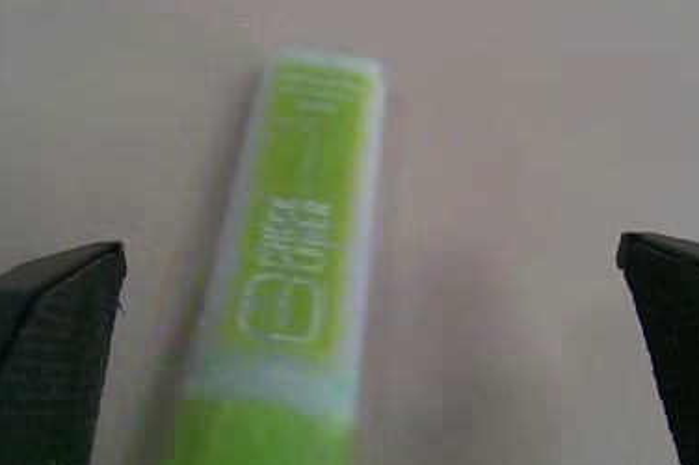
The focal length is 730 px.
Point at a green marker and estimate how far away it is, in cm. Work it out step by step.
Position in the image: (268, 428)
Endpoints: (186, 356), (360, 375)
Apparent span = √((360 − 186)² + (375 − 356)²) = 175 px
Actual span ≈ 2.7 cm
Distance = focal length × actual span / apparent span = 730 × 2.7 / 175 = 11.3 cm
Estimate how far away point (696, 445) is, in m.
0.082
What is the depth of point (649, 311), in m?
0.095
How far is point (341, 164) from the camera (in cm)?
14.0
